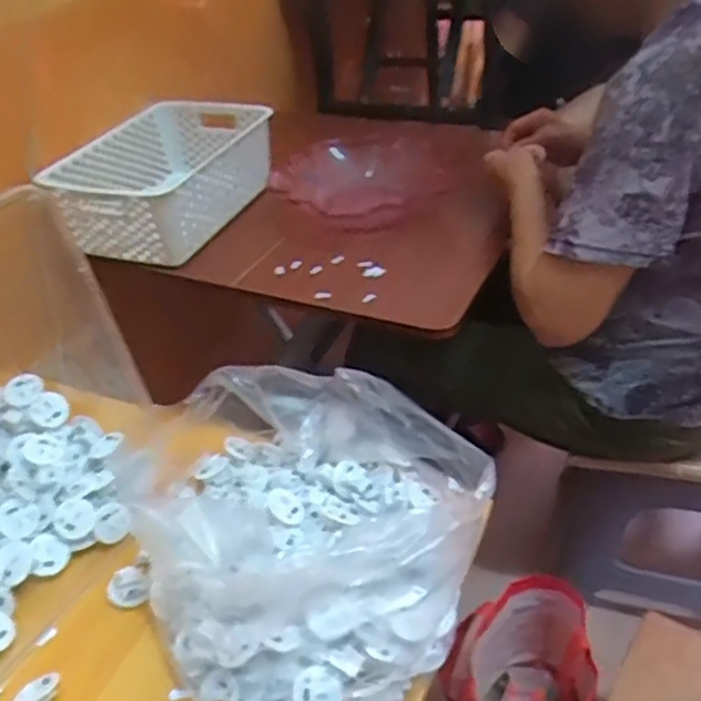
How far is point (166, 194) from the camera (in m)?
0.964
